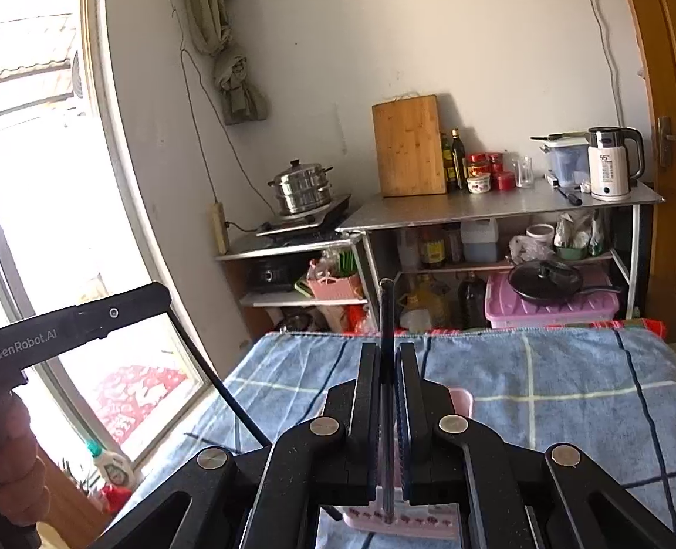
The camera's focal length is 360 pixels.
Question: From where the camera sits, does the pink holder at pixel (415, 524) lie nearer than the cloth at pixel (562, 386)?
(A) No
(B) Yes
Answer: (B)

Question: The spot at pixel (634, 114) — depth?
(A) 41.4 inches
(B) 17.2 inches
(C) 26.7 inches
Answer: (A)

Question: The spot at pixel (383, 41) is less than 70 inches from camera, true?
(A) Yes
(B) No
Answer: (A)

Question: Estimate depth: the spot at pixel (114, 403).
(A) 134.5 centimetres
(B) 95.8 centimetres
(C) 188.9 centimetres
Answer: (C)

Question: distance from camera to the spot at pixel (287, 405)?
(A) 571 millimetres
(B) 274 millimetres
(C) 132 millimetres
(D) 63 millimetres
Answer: (A)

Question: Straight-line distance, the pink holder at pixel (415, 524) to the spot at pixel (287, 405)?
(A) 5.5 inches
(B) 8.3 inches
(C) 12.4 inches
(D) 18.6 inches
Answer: (C)

